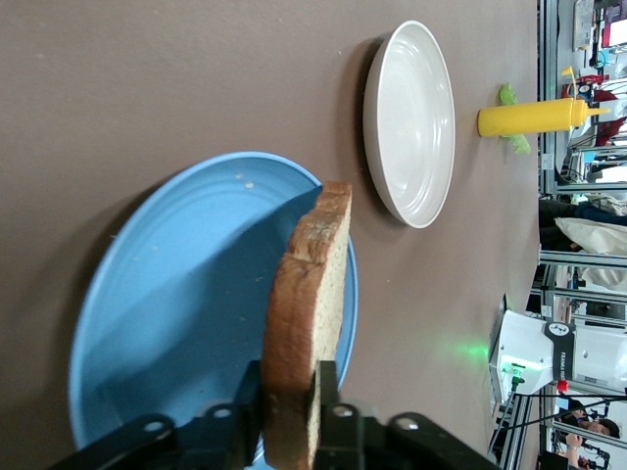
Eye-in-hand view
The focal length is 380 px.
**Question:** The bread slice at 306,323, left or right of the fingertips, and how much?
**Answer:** right 7 mm

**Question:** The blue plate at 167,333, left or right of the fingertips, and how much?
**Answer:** left 63 mm

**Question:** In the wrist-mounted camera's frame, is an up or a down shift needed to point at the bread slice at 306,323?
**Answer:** up

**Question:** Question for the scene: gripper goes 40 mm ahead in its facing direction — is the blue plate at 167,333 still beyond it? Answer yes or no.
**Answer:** no

